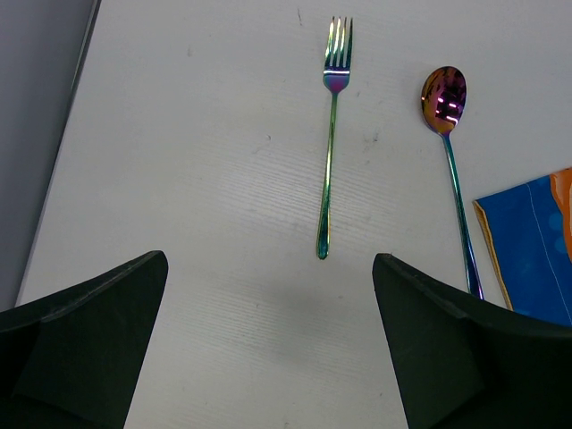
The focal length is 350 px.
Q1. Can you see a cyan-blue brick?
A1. no

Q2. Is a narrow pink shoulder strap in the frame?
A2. no

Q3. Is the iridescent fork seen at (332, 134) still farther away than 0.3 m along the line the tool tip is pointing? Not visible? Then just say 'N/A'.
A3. no

